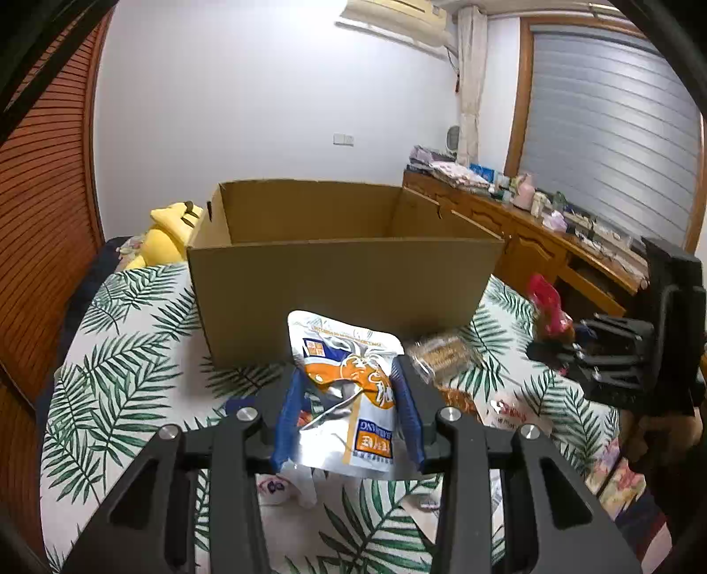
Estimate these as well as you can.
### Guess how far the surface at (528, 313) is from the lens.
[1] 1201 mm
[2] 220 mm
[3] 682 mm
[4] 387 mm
4

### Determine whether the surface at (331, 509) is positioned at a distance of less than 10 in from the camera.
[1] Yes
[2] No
1

